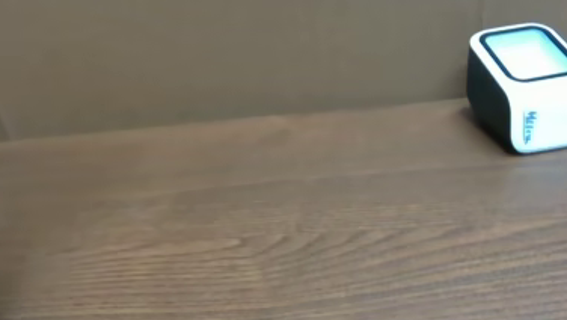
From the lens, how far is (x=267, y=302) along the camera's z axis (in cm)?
33.5

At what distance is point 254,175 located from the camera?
1.620 feet

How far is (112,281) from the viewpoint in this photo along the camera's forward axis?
14.71 inches

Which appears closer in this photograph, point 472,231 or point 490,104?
point 472,231

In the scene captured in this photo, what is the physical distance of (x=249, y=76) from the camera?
61.9cm

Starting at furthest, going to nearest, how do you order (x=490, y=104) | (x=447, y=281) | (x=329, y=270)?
(x=490, y=104), (x=329, y=270), (x=447, y=281)

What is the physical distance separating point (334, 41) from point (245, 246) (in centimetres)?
30.1

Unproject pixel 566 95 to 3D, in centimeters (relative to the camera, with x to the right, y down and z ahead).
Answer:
(25.4, -5.7, 45.0)

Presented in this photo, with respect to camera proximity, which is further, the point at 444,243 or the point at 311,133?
the point at 311,133

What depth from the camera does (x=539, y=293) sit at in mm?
316

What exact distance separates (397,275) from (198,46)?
38.8 cm

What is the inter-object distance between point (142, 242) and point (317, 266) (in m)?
0.157

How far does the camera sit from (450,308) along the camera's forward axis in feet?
1.025

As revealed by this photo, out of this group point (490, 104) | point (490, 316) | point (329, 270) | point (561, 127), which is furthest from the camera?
point (490, 104)

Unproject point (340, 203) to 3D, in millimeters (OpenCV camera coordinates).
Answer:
(50, 38, 434)

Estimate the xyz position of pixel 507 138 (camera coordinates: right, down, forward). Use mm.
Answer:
(212, -20, 472)

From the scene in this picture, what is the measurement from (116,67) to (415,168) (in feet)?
1.293

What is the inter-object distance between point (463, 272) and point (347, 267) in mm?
80

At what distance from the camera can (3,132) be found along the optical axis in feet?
2.244

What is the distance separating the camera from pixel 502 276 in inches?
13.06

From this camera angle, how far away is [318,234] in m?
0.397

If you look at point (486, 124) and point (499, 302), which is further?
point (486, 124)

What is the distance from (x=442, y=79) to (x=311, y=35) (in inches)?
6.54
